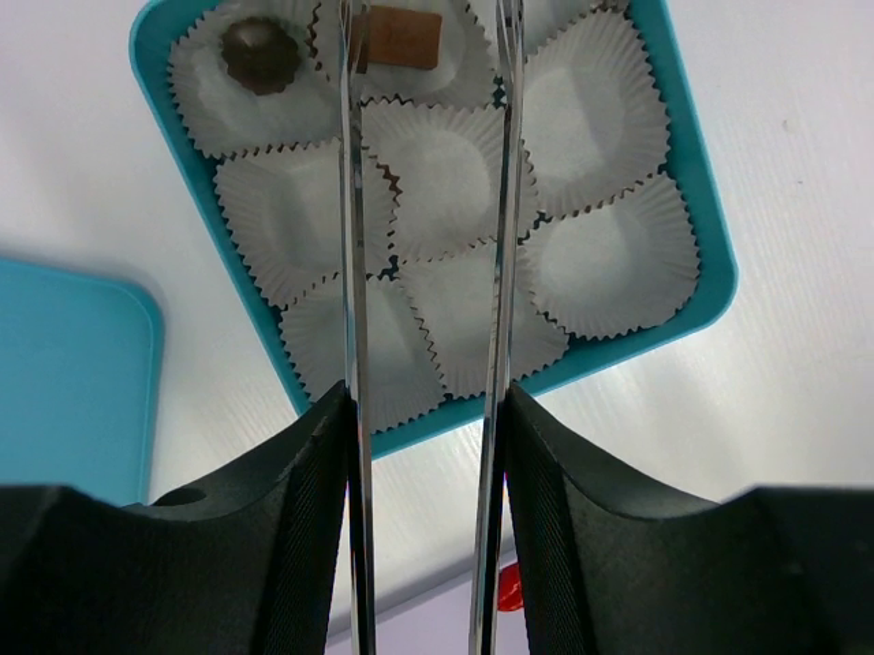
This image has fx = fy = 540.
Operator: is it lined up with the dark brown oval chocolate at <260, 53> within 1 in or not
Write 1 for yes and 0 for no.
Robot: 0
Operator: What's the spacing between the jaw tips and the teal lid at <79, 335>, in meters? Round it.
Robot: 0.20 m
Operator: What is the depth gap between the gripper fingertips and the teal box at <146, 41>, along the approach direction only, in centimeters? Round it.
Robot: 11 cm
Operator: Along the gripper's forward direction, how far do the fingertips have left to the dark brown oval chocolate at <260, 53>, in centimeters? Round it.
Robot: 14 cm
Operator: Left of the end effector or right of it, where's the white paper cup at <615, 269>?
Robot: right
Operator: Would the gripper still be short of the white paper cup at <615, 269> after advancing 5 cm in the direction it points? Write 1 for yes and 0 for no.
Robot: 1
